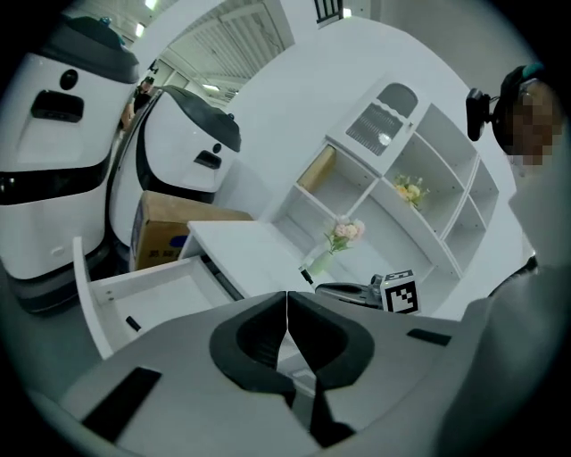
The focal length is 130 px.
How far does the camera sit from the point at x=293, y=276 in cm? 46.3 cm
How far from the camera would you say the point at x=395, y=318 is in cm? 5.1 cm
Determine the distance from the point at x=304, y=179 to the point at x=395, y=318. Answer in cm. 59.9 cm
